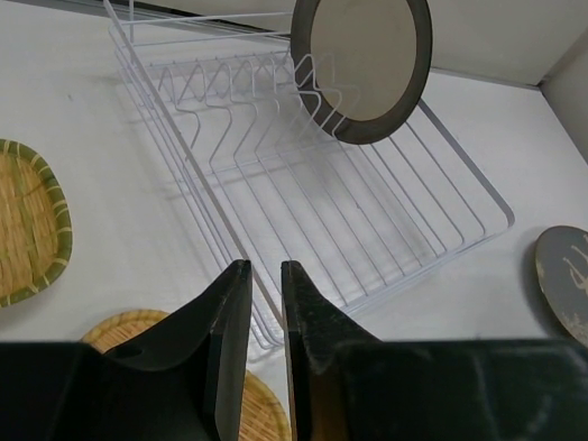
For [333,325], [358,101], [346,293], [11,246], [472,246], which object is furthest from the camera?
[472,246]

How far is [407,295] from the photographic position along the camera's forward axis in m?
0.513

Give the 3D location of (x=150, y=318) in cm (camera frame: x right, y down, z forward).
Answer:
(-12.1, 8.2, 36.6)

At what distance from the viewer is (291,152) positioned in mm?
566

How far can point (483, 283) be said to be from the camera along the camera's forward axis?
0.567 m

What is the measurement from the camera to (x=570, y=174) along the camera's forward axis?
785 mm

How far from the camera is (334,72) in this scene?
21.77 inches

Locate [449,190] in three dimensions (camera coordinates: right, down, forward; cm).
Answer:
(22.4, -4.4, 63.9)

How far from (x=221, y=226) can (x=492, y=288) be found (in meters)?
0.355

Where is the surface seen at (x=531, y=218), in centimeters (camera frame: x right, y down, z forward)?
(36.2, -0.4, 67.7)

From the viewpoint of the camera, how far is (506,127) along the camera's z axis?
0.792m

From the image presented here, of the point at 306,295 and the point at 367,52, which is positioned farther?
the point at 367,52

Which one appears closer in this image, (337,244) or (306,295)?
(306,295)

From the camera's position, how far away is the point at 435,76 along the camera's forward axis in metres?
0.795

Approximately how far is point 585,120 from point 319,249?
0.702 meters

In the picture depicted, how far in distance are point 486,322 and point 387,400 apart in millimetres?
562

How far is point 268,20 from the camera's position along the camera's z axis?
686 millimetres

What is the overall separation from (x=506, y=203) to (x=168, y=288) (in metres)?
0.488

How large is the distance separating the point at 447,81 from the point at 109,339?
0.713m

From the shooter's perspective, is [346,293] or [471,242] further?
[471,242]

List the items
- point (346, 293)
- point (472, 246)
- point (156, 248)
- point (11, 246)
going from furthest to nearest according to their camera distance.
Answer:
point (472, 246) → point (346, 293) → point (156, 248) → point (11, 246)

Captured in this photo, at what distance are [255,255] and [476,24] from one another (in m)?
0.627

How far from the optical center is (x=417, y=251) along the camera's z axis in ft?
1.820
